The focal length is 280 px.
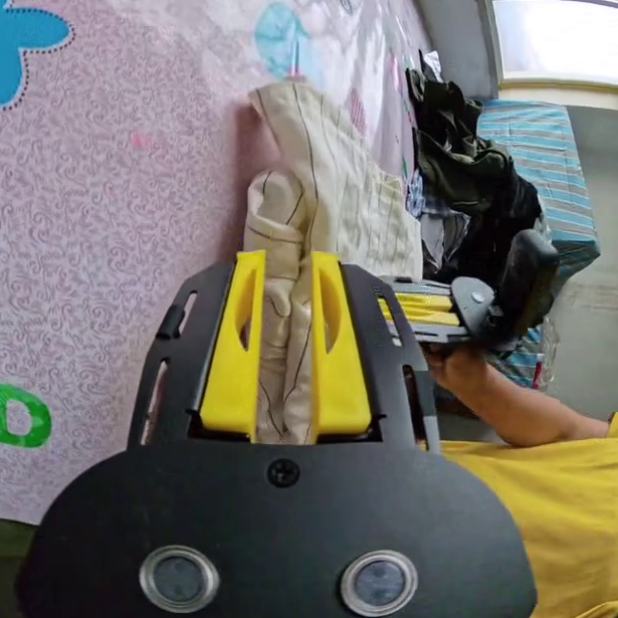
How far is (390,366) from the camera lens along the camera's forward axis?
0.08 metres

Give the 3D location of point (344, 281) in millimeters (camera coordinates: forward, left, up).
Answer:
(107, -13, 10)

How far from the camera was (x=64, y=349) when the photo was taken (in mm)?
113

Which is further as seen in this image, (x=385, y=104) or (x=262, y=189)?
(x=385, y=104)

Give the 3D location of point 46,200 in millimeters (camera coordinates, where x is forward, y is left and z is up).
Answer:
(93, 129, 48)

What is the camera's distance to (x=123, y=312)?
0.14 m

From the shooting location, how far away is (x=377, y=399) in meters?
0.07

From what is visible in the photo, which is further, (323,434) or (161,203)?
(161,203)

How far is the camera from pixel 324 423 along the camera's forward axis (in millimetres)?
68

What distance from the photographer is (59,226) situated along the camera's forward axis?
0.10 m

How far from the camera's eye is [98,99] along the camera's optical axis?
9.7 cm

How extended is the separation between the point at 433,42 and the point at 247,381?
6.836 ft

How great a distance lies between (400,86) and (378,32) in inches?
6.38

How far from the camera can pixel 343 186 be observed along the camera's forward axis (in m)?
0.23

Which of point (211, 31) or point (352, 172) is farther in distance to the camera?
point (352, 172)

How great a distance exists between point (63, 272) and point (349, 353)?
0.14 m

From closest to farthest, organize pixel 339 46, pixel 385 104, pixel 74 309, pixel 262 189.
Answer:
1. pixel 74 309
2. pixel 262 189
3. pixel 339 46
4. pixel 385 104

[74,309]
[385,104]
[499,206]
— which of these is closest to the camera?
[74,309]

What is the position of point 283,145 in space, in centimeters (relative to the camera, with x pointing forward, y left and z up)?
(18.1, 1.6, 11.8)

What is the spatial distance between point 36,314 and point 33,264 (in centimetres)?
2.5

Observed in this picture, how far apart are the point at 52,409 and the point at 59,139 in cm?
14.5

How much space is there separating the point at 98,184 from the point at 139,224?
34 millimetres

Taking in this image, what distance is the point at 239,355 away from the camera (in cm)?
8.0
